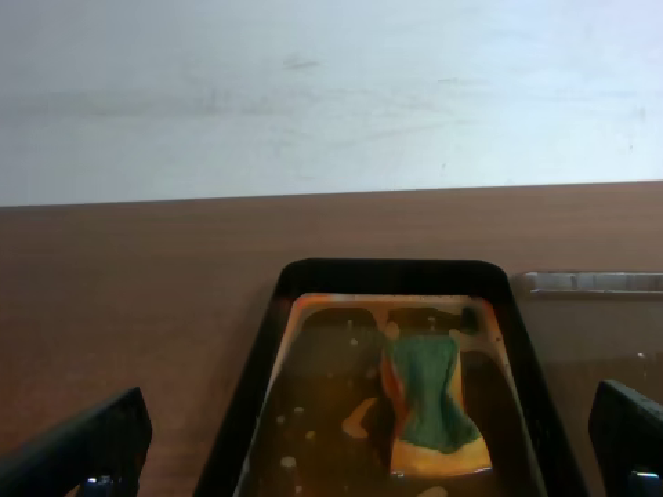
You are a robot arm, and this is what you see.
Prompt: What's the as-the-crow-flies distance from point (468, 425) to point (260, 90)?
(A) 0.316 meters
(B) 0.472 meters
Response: B

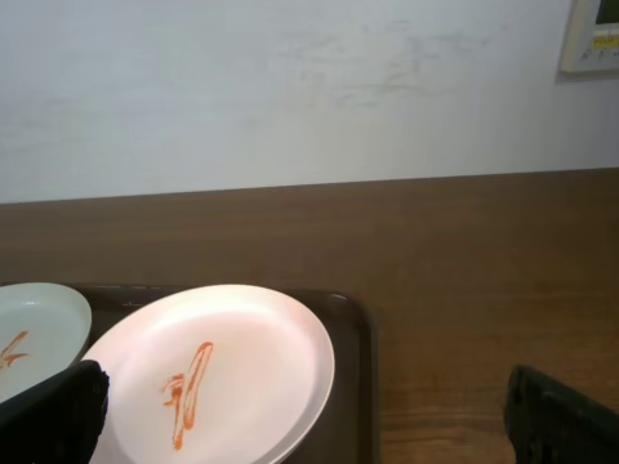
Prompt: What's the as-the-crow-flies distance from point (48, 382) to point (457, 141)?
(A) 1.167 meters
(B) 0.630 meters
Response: B

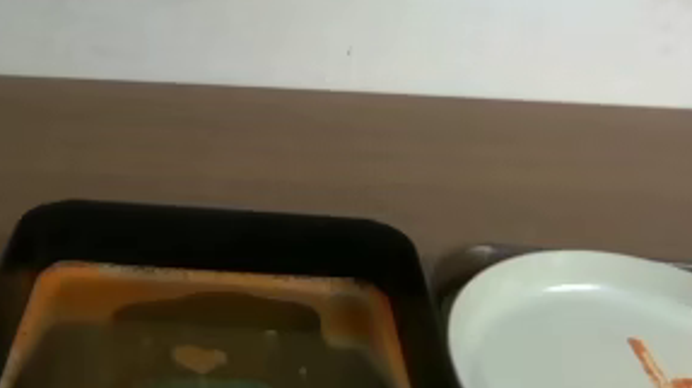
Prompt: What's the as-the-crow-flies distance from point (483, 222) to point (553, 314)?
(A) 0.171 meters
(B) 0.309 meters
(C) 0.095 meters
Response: C

